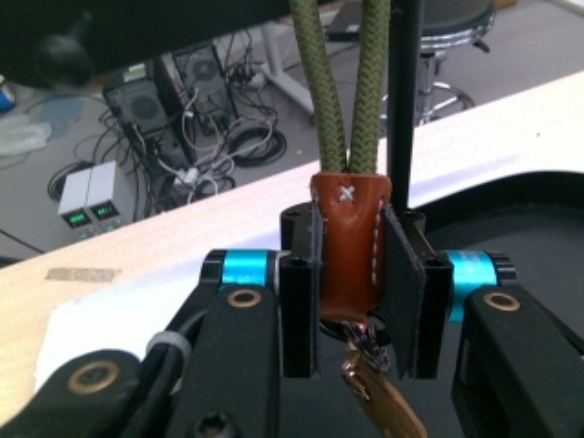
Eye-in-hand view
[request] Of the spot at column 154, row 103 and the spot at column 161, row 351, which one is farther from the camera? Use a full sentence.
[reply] Of the pair the spot at column 161, row 351 and the spot at column 154, row 103, the one farther out is the spot at column 154, row 103.
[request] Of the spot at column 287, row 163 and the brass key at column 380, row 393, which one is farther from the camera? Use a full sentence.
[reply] Of the pair the brass key at column 380, row 393 and the spot at column 287, row 163, the one farther out is the spot at column 287, row 163.
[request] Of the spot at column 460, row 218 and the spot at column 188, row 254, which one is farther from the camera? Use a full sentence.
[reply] Of the pair the spot at column 188, row 254 and the spot at column 460, row 218, the one farther out is the spot at column 188, row 254.
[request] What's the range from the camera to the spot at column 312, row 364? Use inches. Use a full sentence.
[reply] Judging by eye, the spot at column 312, row 364 is 3.1 inches from the camera.
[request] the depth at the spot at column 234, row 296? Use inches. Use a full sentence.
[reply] The camera sees the spot at column 234, row 296 at a depth of 2.8 inches.
